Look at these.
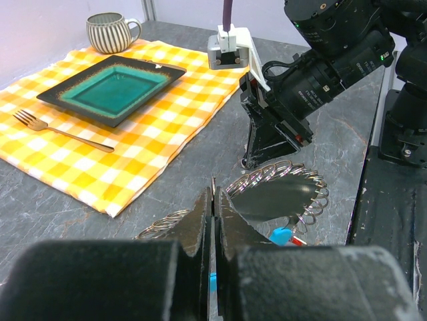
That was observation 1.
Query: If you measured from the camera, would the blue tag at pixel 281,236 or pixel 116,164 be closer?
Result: That's the blue tag at pixel 281,236.
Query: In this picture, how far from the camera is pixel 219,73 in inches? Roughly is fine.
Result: Estimated at 22 inches.
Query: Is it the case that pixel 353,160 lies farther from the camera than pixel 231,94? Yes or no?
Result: No.
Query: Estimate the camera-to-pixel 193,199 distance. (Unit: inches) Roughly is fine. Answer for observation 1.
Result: Estimated at 14 inches.
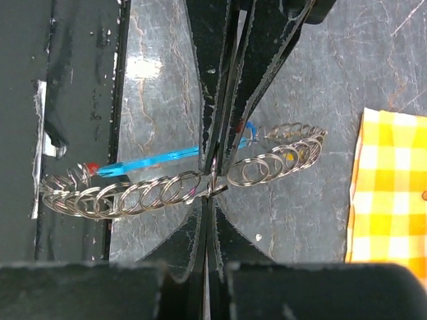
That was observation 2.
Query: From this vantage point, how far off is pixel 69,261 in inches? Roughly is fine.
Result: Somewhere near 12 inches.
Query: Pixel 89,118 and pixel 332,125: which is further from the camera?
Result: Pixel 332,125, it's more distant.
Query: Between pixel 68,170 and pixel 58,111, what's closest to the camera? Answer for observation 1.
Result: Should be pixel 68,170.
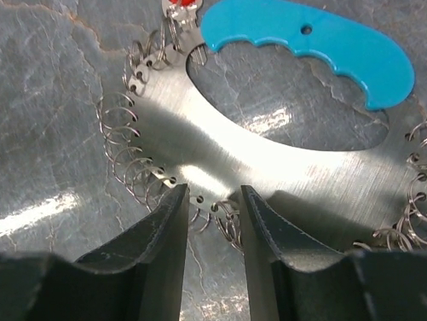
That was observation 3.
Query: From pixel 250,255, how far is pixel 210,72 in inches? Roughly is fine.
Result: approx 5 inches
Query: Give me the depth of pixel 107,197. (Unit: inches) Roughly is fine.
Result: Looks like 8 inches.
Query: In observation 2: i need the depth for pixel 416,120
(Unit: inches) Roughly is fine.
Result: Depth: 14 inches.
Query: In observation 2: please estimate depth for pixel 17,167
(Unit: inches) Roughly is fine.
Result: The camera is 11 inches from pixel 17,167.
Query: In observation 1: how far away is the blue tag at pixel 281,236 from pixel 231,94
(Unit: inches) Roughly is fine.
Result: 14 inches or so.
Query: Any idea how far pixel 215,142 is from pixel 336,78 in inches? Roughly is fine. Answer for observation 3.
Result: Looks like 3 inches.
